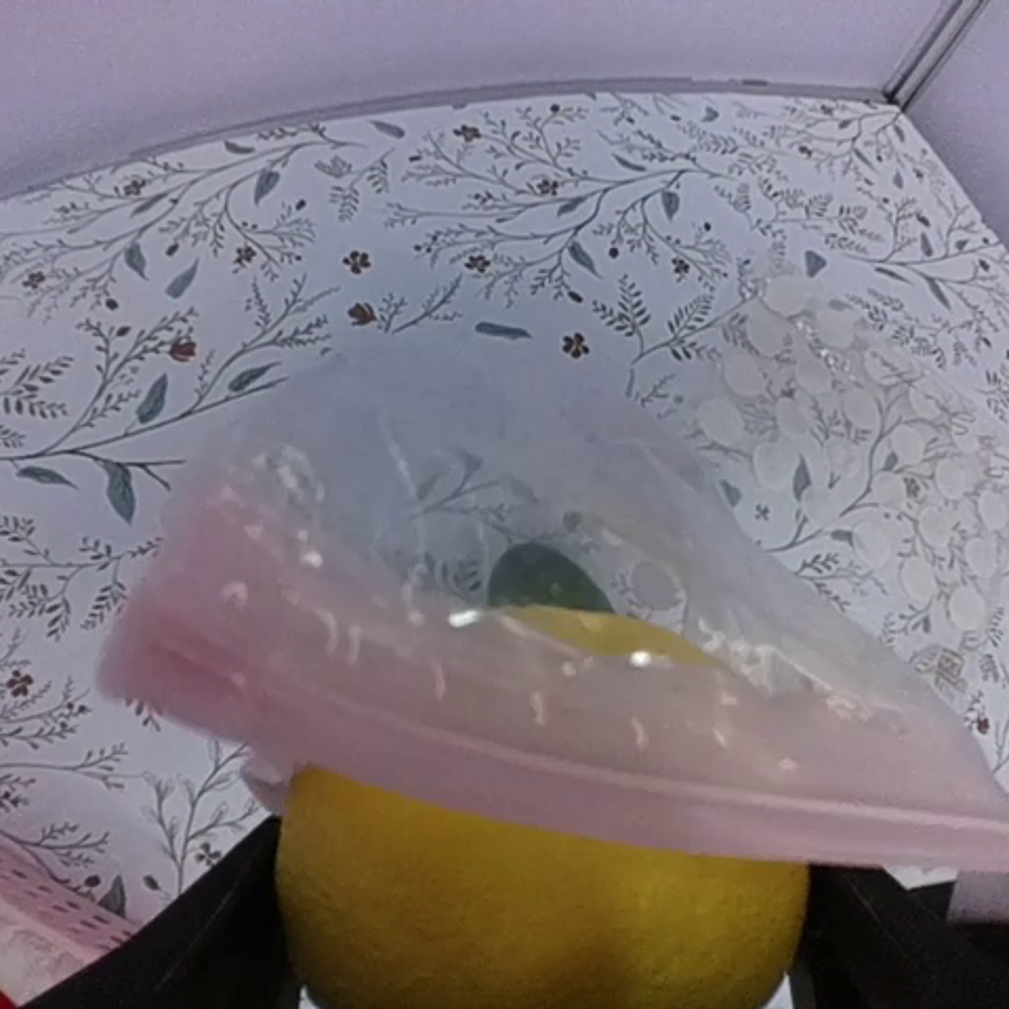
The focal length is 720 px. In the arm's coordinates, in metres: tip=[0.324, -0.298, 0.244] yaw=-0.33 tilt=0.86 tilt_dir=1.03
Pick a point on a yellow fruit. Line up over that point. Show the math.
Yellow fruit: at (417, 904)
Where the gripper would land: (546, 858)
Offset right in the picture ≈ -0.021 m
Offset up in the picture ≈ -0.002 m
Picture right, in the arm's axes = (cos(yaw), sin(yaw)) = (cos(-0.33), sin(-0.33)) = (0.946, -0.324)
Picture up, in the arm's axes = (-sin(yaw), cos(yaw)) = (0.324, 0.946)
Move = offset right * picture right + offset up * picture up = -0.021 * (0.946, -0.324) + (-0.002) * (0.324, 0.946) = (-0.021, 0.005) m
Goal = tip + move = (0.324, -0.298) + (-0.021, 0.005) = (0.303, -0.293) m
Length of the move = sqrt((-0.021)^2 + 0.005^2) = 0.022 m
Lined up before moving (within 0.02 m)? 0.022 >= 0.02, so no
